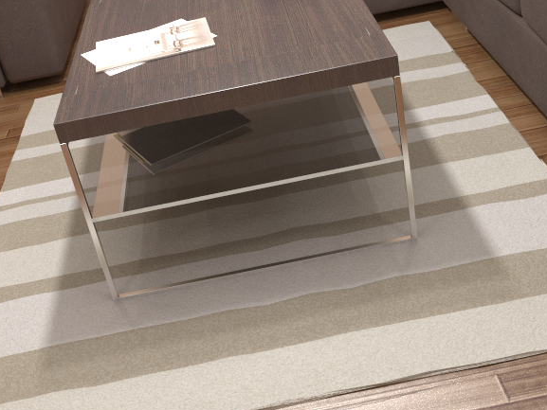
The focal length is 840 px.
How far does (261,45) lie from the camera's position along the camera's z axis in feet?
7.36

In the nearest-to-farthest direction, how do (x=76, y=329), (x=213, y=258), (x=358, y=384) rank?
(x=358, y=384), (x=76, y=329), (x=213, y=258)

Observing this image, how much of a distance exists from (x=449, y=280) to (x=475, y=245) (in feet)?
0.53

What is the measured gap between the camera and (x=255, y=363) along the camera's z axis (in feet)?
6.63

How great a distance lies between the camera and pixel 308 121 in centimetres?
246

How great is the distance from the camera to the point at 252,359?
2.03 meters

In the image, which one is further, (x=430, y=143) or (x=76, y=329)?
(x=430, y=143)

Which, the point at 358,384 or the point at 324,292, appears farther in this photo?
the point at 324,292

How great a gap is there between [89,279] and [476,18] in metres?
1.80

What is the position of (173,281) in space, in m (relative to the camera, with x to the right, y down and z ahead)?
(-0.28, 0.21, 2.36)

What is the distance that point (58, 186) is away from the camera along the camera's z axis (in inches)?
117

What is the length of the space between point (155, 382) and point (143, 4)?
131cm

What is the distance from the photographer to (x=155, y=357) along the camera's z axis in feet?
6.89

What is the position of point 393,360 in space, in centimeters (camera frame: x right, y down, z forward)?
(28, 36, 195)

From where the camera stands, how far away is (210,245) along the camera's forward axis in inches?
97.6

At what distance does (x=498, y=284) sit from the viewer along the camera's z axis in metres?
2.11

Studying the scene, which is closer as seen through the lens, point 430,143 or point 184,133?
point 184,133

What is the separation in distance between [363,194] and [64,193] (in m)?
1.05

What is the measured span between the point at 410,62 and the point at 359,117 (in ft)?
3.31

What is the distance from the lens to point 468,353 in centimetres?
192

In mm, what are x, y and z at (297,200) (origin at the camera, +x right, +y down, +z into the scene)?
(74, -15, 2604)

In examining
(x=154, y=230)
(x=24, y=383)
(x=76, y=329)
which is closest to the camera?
(x=24, y=383)

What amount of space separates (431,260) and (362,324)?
298 mm
